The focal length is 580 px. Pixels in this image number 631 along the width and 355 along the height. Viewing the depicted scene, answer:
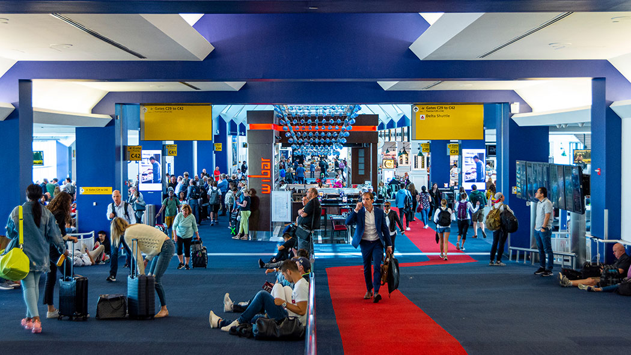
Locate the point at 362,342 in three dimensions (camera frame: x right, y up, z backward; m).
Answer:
(0.48, -1.67, -5.85)

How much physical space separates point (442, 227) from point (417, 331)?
6.30 metres

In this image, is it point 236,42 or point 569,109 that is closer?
point 236,42

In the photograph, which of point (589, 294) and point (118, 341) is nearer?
point (118, 341)

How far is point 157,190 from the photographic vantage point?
66.1ft

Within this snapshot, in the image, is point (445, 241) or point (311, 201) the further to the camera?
point (445, 241)

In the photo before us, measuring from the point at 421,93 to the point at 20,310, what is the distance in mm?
9234

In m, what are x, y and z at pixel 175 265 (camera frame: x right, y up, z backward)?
(-2.83, -1.78, -11.68)

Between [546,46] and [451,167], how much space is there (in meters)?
15.5

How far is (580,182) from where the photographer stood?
32.5ft

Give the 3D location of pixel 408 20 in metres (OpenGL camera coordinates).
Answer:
(1.46, 2.46, -9.02)

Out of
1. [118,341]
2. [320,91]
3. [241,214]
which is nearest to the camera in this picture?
[118,341]

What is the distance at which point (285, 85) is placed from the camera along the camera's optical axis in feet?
40.9

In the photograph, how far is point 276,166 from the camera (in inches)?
744

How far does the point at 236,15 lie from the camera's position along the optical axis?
8883 mm

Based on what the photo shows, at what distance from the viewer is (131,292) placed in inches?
264

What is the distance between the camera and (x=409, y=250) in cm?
1398

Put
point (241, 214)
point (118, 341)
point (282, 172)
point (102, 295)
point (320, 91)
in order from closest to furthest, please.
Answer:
point (118, 341) < point (102, 295) < point (320, 91) < point (241, 214) < point (282, 172)

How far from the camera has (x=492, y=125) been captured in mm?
21172

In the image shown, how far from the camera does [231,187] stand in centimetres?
1798

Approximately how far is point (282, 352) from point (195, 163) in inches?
870

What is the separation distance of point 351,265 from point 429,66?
4.57 meters

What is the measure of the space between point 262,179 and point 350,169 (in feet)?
42.8
